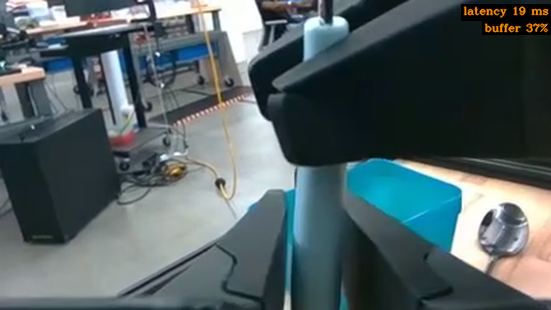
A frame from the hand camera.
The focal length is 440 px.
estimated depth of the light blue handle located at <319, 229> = 0.3 ft
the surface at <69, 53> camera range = 9.7 ft
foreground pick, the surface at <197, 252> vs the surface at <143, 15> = the surface at <197, 252>
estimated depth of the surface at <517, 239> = 1.4 ft
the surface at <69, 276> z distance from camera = 6.5 ft
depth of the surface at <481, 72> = 0.2 ft
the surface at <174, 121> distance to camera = 12.8 ft
